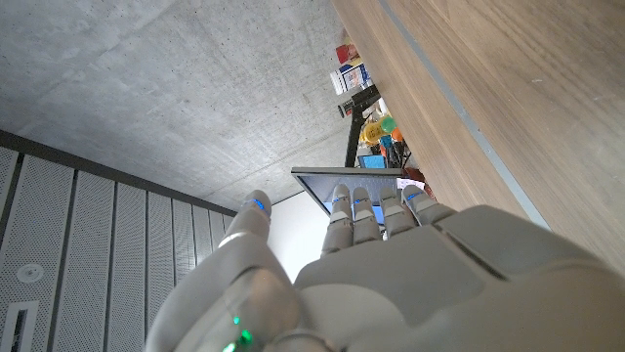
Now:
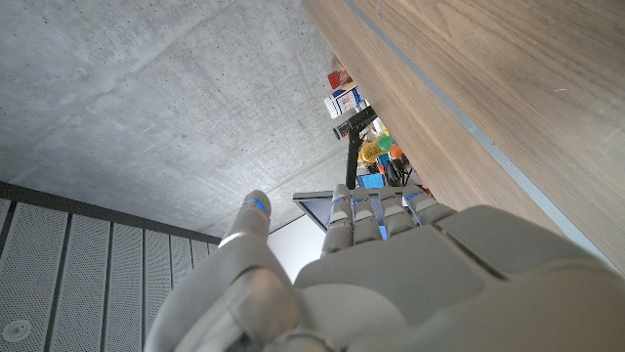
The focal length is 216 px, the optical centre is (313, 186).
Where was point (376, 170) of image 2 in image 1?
[378, 151]
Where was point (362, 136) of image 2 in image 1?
[367, 115]
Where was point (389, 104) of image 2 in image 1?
[391, 83]
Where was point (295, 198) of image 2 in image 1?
[294, 171]
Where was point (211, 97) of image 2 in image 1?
[215, 62]
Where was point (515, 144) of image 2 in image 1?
[496, 131]
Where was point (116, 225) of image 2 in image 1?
[120, 185]
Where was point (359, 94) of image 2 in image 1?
[366, 71]
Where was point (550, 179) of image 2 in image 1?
[522, 166]
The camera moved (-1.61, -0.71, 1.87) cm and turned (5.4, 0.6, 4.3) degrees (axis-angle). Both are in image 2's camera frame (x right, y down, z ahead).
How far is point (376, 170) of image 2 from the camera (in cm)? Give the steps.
In image 1: (378, 151)
Lens distortion: small
Without the rotation = (378, 151) rotated by (-5.4, -0.6, -4.3) degrees = (373, 167)
Shift in x = 373 - 376 = -3 px, too small to triangulate
Depth ≈ 188.1 cm
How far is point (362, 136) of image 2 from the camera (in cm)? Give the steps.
In image 1: (367, 115)
Lens distortion: small
Without the rotation = (367, 115) rotated by (-5.4, -0.6, -4.3) degrees = (359, 133)
Shift in x = 359 - 362 = -3 px, too small to triangulate
Depth ≈ 148.5 cm
